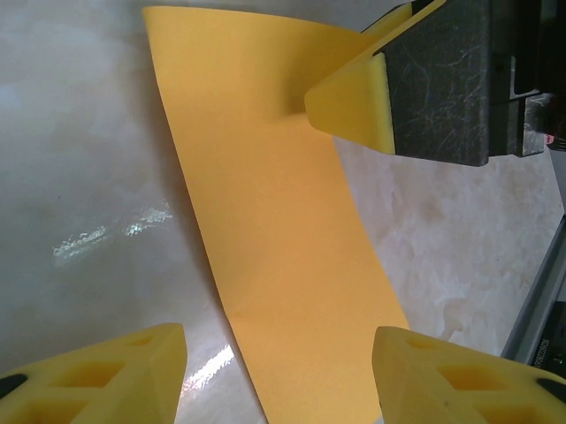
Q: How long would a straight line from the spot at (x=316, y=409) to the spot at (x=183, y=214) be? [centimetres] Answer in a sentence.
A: The direct distance between the spot at (x=316, y=409) and the spot at (x=183, y=214) works out to 10.7 centimetres.
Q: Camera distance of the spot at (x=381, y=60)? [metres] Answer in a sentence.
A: Looking through the camera, the spot at (x=381, y=60) is about 0.107 metres away.
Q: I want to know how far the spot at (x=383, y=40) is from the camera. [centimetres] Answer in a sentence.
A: From the viewpoint of this photo, the spot at (x=383, y=40) is 11.4 centimetres away.
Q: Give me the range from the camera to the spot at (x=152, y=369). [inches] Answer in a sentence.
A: The spot at (x=152, y=369) has a depth from the camera of 2.8 inches.
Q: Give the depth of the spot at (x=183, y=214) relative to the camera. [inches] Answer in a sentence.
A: In camera coordinates, the spot at (x=183, y=214) has a depth of 5.1 inches.
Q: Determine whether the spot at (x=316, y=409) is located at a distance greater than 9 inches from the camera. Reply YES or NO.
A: NO
